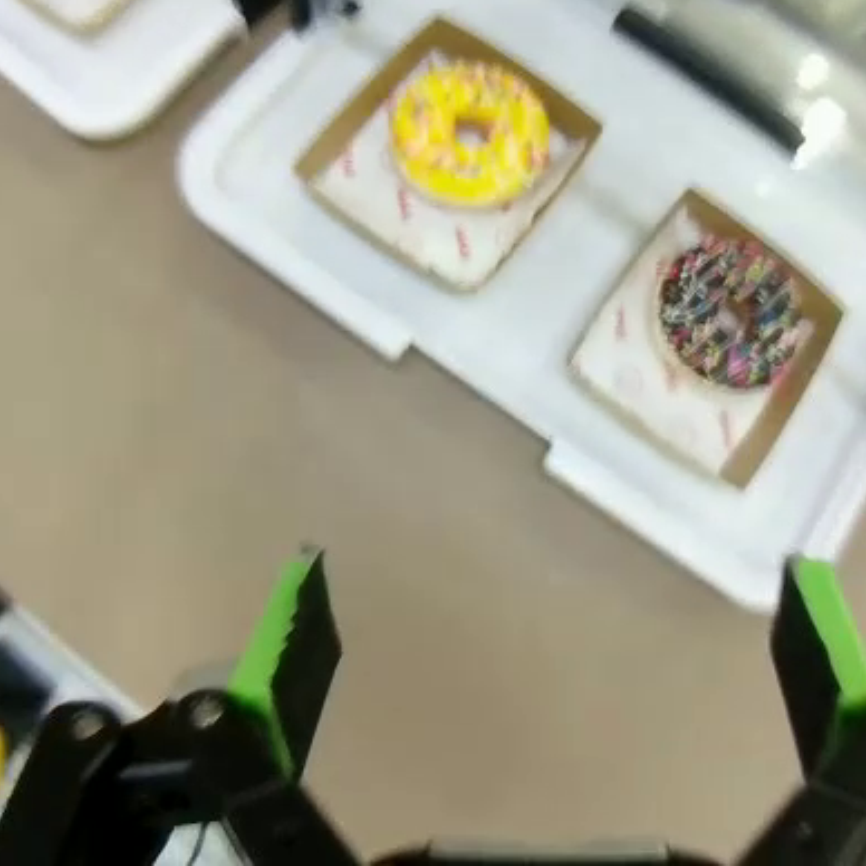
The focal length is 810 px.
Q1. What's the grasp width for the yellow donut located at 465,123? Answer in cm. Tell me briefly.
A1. Something like 9.1 centimetres.

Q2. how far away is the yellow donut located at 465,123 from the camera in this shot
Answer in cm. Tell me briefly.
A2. About 47.1 centimetres from the camera.

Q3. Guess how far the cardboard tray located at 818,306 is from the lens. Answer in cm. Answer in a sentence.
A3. The camera is 48.4 centimetres from the cardboard tray located at 818,306.

